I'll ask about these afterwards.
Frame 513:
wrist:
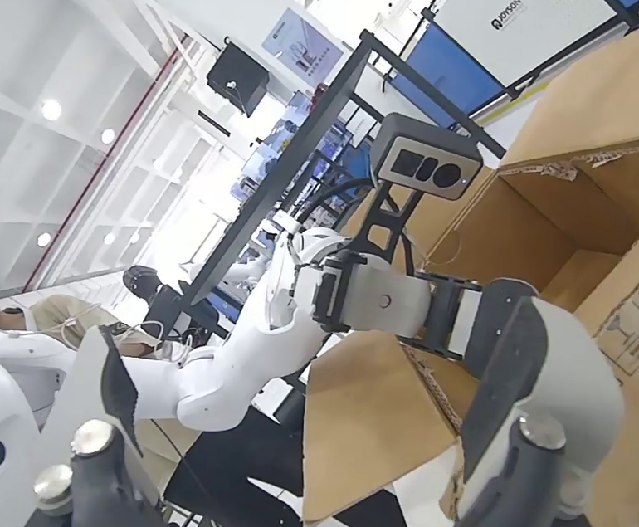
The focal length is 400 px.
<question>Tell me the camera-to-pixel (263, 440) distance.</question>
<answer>That's 1.166 m.</answer>
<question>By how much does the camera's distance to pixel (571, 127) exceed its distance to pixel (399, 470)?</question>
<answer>Something like 0.113 m.</answer>
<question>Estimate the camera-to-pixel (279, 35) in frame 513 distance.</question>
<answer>Its depth is about 3.803 m.</answer>
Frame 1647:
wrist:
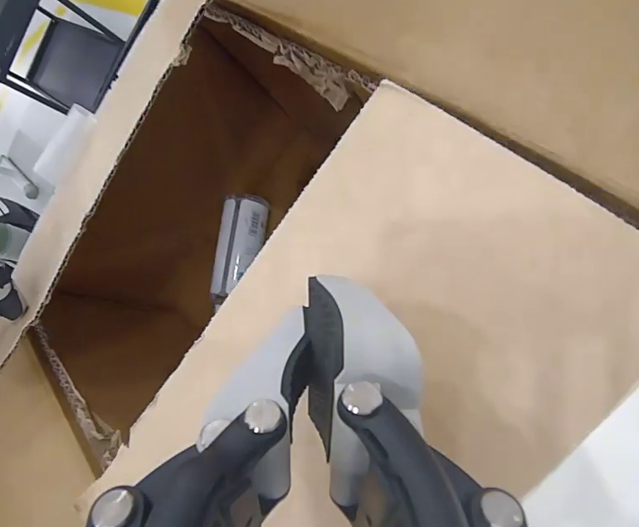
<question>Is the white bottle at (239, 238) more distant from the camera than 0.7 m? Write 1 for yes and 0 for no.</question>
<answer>0</answer>
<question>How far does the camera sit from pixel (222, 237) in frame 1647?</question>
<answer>0.340 m, roughly.</answer>
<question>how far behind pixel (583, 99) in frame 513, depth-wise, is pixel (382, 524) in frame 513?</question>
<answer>The gap is 0.757 m.</answer>
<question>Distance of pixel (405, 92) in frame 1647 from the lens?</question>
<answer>The camera is 0.151 m from pixel (405, 92) in frame 1647.</answer>
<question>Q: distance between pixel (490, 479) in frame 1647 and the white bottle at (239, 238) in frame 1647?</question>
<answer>~0.263 m</answer>
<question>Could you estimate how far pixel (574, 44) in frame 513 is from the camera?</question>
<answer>It's roughly 2.836 m from the lens.</answer>
